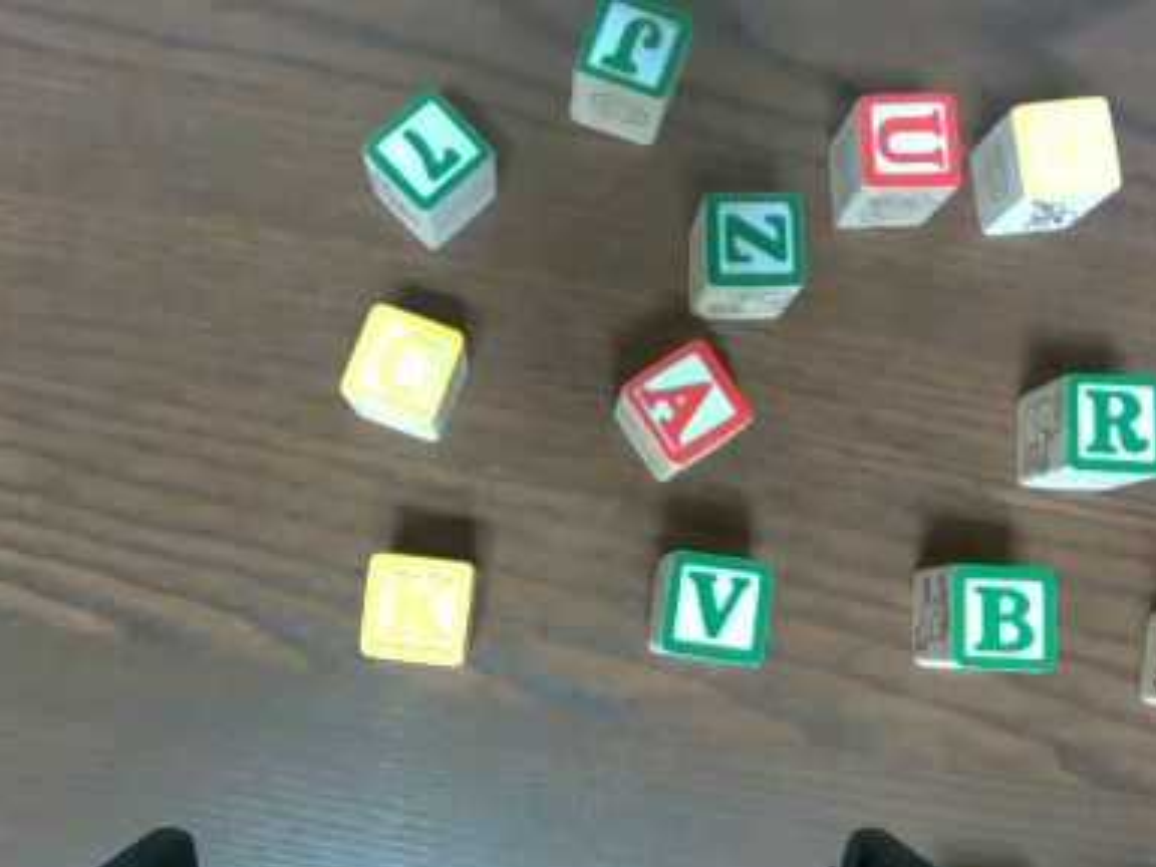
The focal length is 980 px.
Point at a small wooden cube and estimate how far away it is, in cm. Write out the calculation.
Location: (1046, 155)
Endpoints: (1038, 102), (1054, 231)
Apparent span = sqrt((1054 - 1038)^2 + (231 - 102)^2) = 130 px
Actual span: about 4.0 cm
Depth = focal length * actual span / apparent span = 980 * 4.0 / 130 = 30.2 cm
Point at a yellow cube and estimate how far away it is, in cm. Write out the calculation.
Location: (401, 380)
Endpoints: (352, 353), (460, 392)
Apparent span = sqrt((460 - 352)^2 + (392 - 353)^2) = 115 px
Actual span: about 3.4 cm
Depth = focal length * actual span / apparent span = 980 * 3.4 / 115 = 29.0 cm
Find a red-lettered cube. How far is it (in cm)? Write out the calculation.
Location: (684, 410)
Endpoints: (634, 441), (729, 377)
Apparent span = sqrt((729 - 634)^2 + (441 - 377)^2) = 115 px
Actual span: about 3.3 cm
Depth = focal length * actual span / apparent span = 980 * 3.3 / 115 = 28.1 cm
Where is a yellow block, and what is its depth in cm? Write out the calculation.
Location: (416, 618)
Endpoints: (366, 604), (468, 616)
Apparent span = sqrt((468 - 366)^2 + (616 - 604)^2) = 103 px
Actual span: about 3.0 cm
Depth = focal length * actual span / apparent span = 980 * 3.0 / 103 = 28.5 cm
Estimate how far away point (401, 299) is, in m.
0.325
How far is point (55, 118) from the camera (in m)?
0.333
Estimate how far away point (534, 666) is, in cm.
31.3
